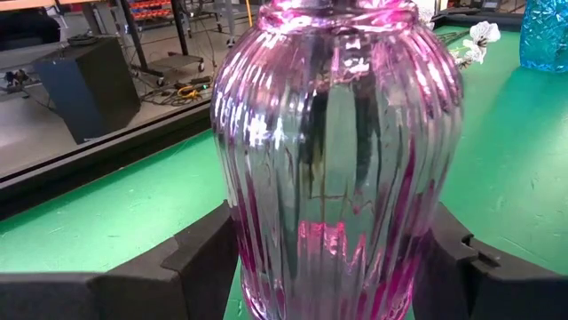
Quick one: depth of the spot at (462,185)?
0.161m
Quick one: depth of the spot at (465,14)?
0.508m
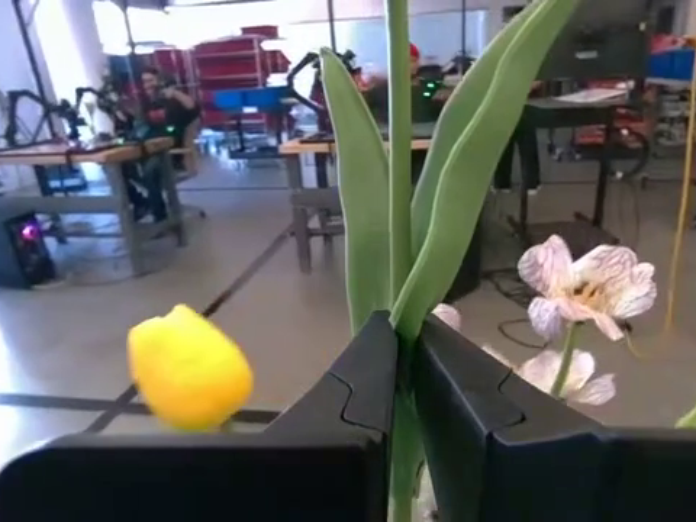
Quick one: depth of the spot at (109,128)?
3.280m
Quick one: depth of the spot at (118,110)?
3.326m
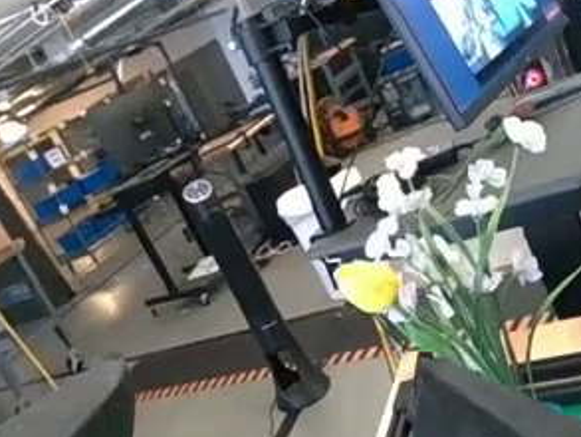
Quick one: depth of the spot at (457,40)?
1.008m
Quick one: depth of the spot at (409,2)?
0.945m
